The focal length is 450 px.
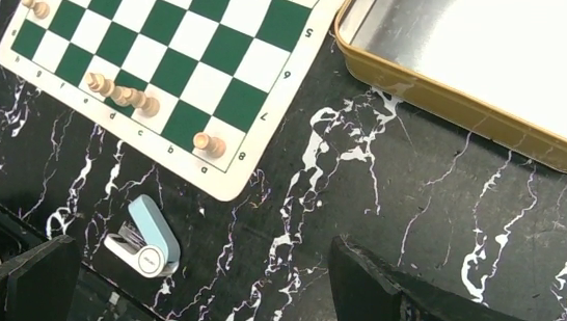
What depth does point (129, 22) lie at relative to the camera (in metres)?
0.424

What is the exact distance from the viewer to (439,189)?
328 mm

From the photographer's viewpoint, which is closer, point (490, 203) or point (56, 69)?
point (490, 203)

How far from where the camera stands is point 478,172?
0.324m

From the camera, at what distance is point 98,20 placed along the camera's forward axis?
1.429 feet

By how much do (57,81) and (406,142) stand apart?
0.339 meters

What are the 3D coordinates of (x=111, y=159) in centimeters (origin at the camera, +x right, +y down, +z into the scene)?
(-16.1, -0.1, 40.5)

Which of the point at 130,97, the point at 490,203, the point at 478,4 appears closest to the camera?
the point at 490,203

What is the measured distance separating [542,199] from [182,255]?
26.4 cm

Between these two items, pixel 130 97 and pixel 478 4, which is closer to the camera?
pixel 478 4

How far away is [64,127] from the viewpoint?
42.7 cm

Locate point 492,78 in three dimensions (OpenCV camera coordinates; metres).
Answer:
(0.140, -0.055, 0.331)

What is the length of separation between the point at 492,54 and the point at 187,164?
24.2 cm

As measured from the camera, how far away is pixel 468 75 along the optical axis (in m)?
0.335

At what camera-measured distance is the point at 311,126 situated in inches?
14.19

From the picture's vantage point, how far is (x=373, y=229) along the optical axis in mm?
335

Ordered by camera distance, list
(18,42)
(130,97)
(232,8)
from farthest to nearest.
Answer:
(18,42) → (232,8) → (130,97)

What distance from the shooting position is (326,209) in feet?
1.135

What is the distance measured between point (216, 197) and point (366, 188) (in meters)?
0.119

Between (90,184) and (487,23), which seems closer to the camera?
(487,23)

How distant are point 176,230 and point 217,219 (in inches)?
1.57

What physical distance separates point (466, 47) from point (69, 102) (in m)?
0.352

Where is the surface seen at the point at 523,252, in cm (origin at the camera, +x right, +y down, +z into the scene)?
(15.4, 6.0, 30.8)
